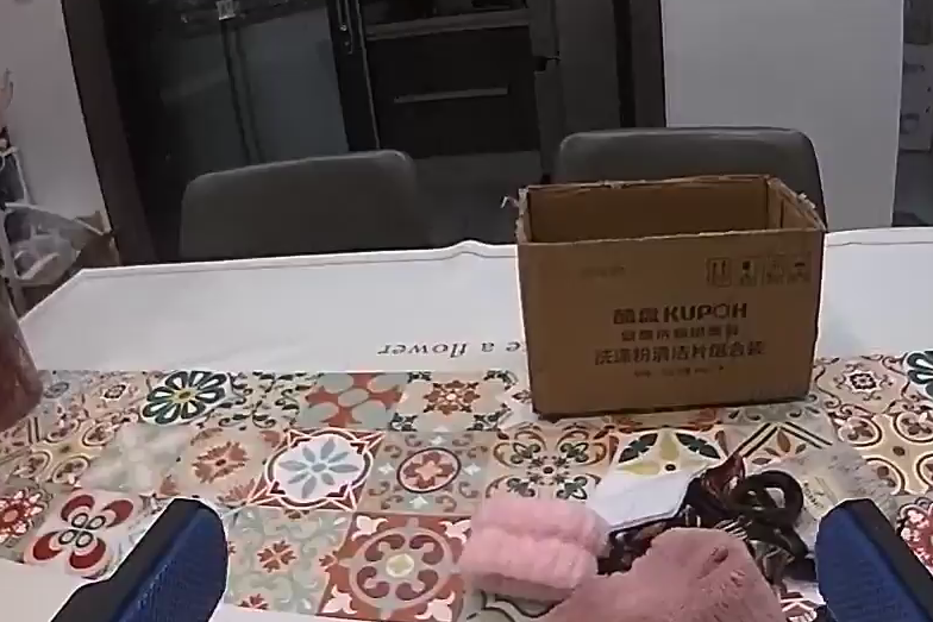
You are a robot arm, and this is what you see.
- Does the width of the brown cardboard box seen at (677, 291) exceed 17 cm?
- yes
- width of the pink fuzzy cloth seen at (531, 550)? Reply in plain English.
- Side to side, the width of the pink fuzzy cloth seen at (531, 550) is about 7.5 cm.
